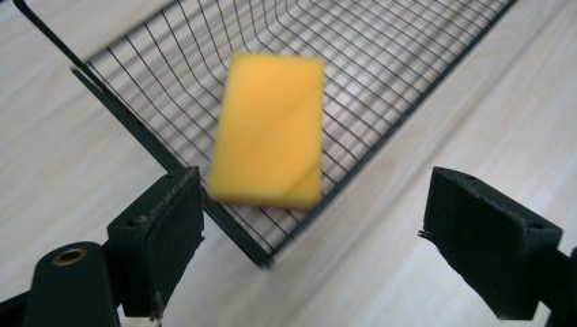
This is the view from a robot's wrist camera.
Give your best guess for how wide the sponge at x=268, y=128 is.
69mm
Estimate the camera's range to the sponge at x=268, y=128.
194mm
